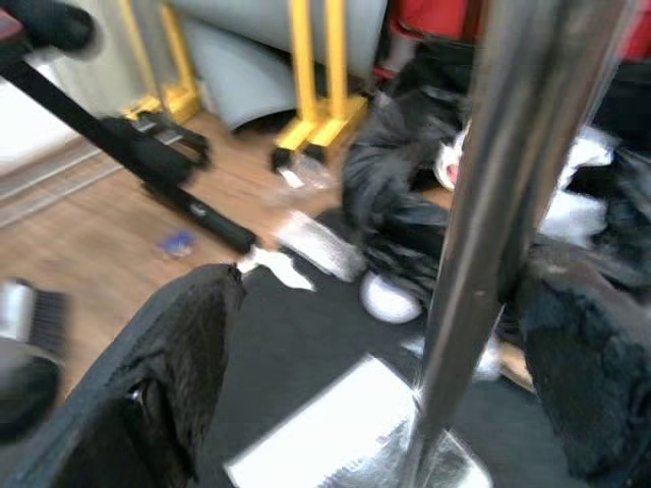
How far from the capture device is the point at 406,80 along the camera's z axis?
84.5 cm

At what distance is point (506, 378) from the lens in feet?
2.086

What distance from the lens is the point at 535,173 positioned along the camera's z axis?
75mm

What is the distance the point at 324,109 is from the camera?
1.158m

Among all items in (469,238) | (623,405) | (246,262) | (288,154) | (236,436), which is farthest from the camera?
(288,154)

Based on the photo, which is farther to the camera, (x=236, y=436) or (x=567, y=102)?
(x=236, y=436)

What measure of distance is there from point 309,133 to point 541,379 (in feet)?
3.548

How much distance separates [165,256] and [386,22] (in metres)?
0.838

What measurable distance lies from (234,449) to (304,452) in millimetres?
104

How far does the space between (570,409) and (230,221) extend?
2.808 feet

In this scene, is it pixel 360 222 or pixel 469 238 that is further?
pixel 360 222

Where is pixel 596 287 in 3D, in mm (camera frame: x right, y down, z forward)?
(49, 9, 74)

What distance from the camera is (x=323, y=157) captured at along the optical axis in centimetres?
106.7

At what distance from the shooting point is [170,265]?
34.73 inches

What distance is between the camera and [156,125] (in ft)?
3.747

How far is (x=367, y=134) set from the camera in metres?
0.728

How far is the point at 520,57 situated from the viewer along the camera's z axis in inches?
2.58

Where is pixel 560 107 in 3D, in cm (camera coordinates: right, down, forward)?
(3.9, -2.2, 6.8)

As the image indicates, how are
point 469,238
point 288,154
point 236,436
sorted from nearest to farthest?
point 469,238 → point 236,436 → point 288,154

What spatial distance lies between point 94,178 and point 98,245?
274 mm

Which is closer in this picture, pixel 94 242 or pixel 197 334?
pixel 197 334

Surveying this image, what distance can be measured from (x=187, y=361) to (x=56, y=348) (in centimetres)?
83.6

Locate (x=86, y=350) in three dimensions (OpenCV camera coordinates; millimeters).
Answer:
(-438, 205, 756)
